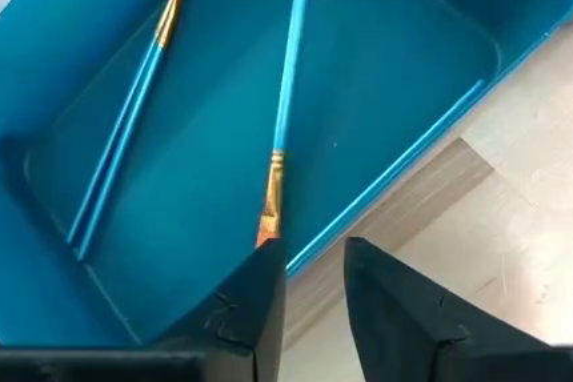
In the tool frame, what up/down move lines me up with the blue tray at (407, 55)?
1.6 inches up
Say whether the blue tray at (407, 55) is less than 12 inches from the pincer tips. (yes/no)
yes
